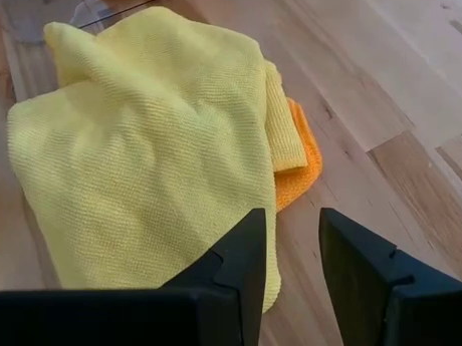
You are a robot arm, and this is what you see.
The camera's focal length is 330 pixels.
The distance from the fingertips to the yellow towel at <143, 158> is four inches.
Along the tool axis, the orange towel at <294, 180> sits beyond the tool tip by four inches.
